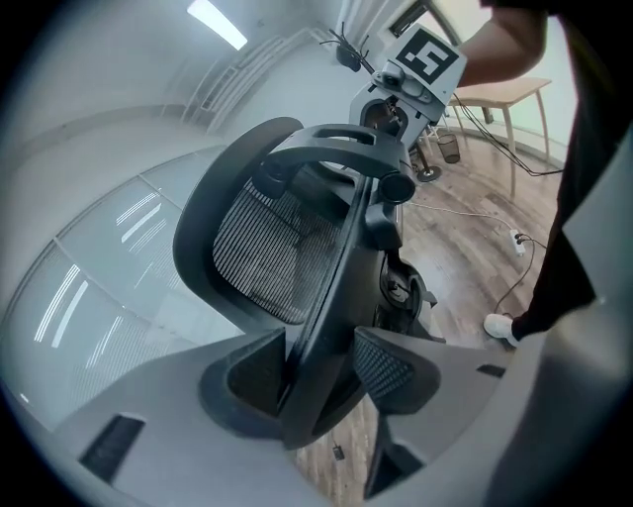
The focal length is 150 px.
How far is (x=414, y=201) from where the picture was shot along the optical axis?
1229 mm

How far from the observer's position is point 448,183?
3.366ft

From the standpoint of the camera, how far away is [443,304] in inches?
27.27

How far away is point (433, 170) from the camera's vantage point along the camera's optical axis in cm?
118.5

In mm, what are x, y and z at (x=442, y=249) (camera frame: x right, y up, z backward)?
(870, 29, -849)

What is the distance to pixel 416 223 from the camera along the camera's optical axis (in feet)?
3.627

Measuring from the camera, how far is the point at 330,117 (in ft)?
7.554

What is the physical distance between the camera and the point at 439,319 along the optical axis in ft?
2.193

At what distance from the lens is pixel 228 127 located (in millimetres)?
2262

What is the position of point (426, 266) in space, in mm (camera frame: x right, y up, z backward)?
(753, -93, -881)

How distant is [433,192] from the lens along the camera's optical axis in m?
1.111
